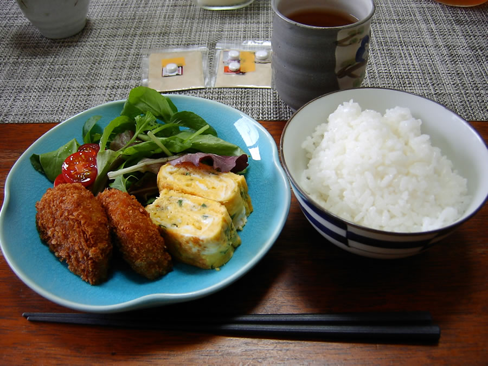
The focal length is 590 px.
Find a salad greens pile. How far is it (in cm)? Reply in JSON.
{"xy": [139, 143], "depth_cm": 38.8}
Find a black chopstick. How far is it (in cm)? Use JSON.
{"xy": [276, 325], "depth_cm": 30.9}
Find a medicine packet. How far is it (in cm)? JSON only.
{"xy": [175, 68], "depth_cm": 49.7}
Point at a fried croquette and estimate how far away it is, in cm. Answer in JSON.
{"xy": [76, 230], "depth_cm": 32.1}
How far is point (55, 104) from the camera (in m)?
0.47
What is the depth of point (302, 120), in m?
0.36
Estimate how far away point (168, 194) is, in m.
0.35
